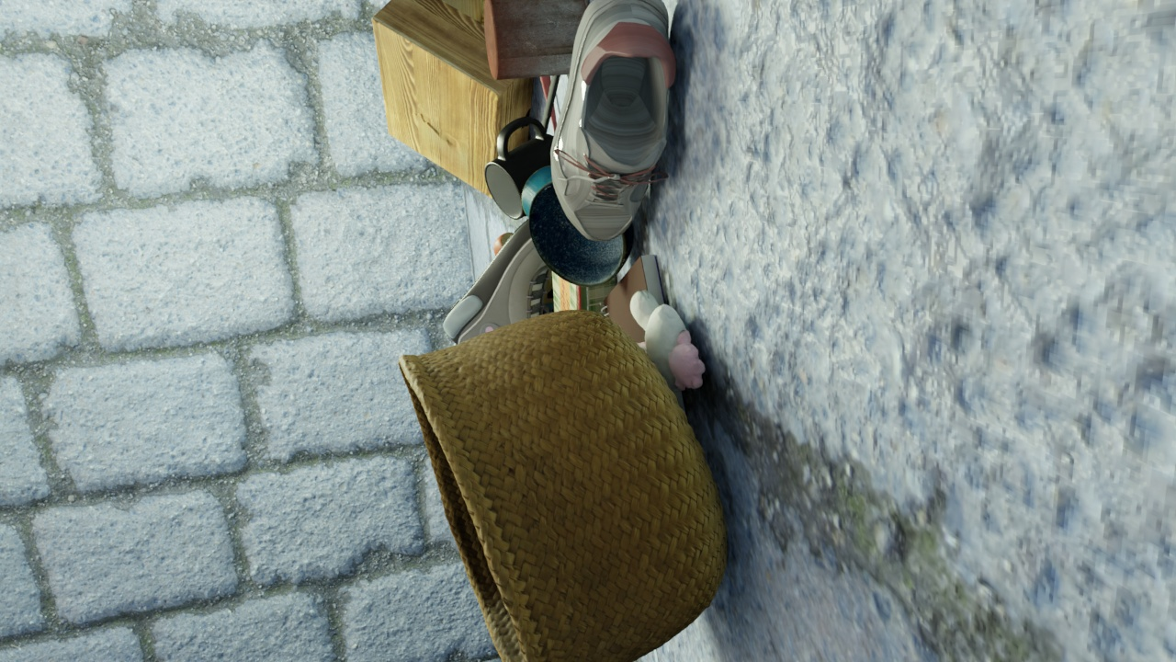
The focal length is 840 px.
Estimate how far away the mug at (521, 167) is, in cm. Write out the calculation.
Endpoints: (539, 121), (497, 205)
True size ≈ 11.7 cm
Size in pixels = √((539 − 497)² + (205 − 121)²) = 94 px
Depth = focal length × true size ÷ size in pixels = 840 × 11.7 ÷ 94 = 104.6 cm
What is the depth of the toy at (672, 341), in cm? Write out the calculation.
Endpoints: (639, 290), (694, 389)
True size ≈ 9.6 cm
Size in pixels = √((694 − 639)² + (389 − 290)²) = 113 px
Depth = focal length × true size ÷ size in pixels = 840 × 9.6 ÷ 113 = 71.4 cm
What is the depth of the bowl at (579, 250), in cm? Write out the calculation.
Endpoints: (528, 210), (616, 273)
True size ≈ 10.9 cm
Size in pixels = √((616 − 528)² + (273 − 210)²) = 108 px
Depth = focal length × true size ÷ size in pixels = 840 × 10.9 ÷ 108 = 84.8 cm
